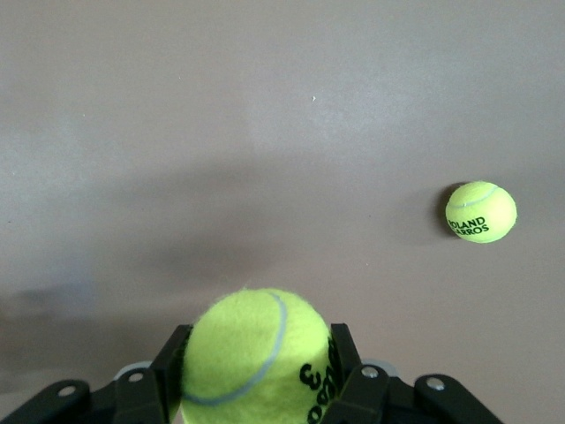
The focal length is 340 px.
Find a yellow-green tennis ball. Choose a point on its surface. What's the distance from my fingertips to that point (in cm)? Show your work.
Where the fingertips would meet: at (262, 337), depth ≈ 16.4 cm
Yellow-green tennis ball: at (481, 214), depth ≈ 35.2 cm
Forward = object depth − fingertip depth = 35.2 − 16.4 = 18.8 cm
Right of the fingertips ≈ 21.5 cm
Down from the fingertips ≈ -5.9 cm
Straight-line distance = √(forward² + right² + down²) = √(18.8² + 21.5² + (-5.9)²) = 29.2 cm
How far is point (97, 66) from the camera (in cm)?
37.6
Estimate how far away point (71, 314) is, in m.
0.436
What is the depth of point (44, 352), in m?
0.447
